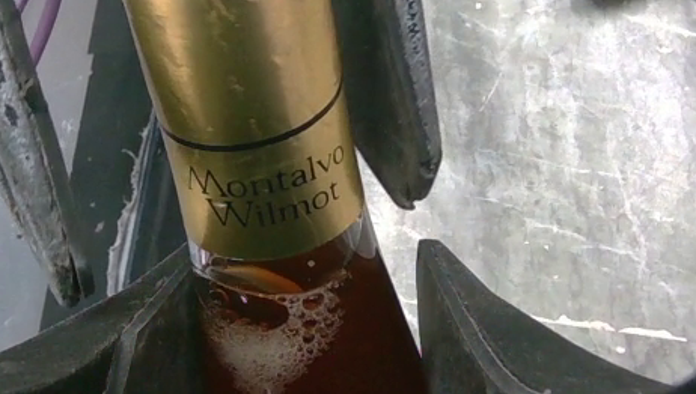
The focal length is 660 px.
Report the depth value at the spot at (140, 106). 389 mm
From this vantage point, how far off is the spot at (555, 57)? 308 mm
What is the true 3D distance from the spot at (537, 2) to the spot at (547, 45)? 24 mm
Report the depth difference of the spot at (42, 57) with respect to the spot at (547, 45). 118 mm
